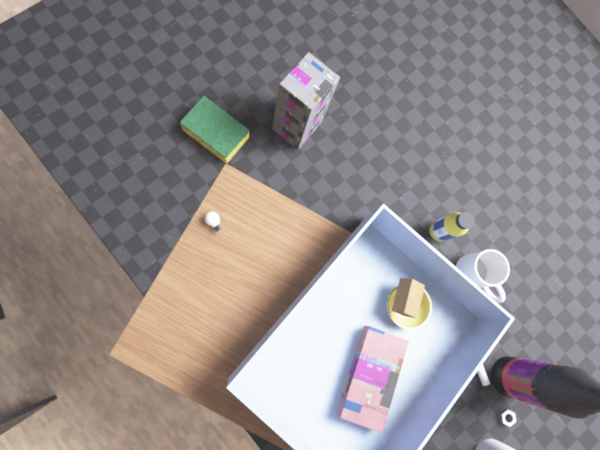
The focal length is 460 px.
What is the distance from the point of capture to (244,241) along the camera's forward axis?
2.897 ft

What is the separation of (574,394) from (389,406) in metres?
0.291

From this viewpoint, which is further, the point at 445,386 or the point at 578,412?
the point at 445,386

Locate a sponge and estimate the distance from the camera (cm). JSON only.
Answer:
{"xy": [214, 129], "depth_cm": 88.0}

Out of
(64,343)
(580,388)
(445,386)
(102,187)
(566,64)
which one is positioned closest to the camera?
(580,388)

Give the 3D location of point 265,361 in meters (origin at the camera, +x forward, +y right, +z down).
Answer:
(0.844, -0.064, 0.250)

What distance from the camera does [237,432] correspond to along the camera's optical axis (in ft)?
4.791

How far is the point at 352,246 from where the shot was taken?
0.904 meters

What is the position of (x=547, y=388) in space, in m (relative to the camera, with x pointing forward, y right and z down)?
(0.725, 0.391, 0.259)

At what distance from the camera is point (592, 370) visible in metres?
0.919

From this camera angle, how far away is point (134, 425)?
1428 millimetres

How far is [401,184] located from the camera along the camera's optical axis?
94.4 centimetres

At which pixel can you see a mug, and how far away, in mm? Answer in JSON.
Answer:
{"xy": [487, 270], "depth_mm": 923}

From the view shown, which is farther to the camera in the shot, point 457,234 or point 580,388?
point 457,234

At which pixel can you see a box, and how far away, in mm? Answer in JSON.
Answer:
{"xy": [408, 298], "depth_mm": 820}

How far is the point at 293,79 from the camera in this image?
74.9cm

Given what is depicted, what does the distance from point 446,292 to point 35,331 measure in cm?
125.7

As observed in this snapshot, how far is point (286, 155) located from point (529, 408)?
0.685m

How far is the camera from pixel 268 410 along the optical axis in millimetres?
814

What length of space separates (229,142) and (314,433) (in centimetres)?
55.9
